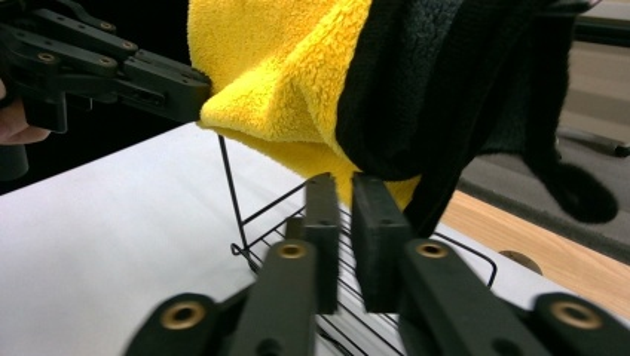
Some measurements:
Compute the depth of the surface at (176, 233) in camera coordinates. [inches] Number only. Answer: 15.1
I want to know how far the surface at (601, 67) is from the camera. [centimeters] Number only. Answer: 101.7
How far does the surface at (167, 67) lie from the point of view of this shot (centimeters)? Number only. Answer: 17.3
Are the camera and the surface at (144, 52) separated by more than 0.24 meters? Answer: nope
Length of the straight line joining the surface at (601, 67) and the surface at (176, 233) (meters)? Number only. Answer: 1.315
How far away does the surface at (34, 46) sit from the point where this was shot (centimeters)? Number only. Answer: 14.6
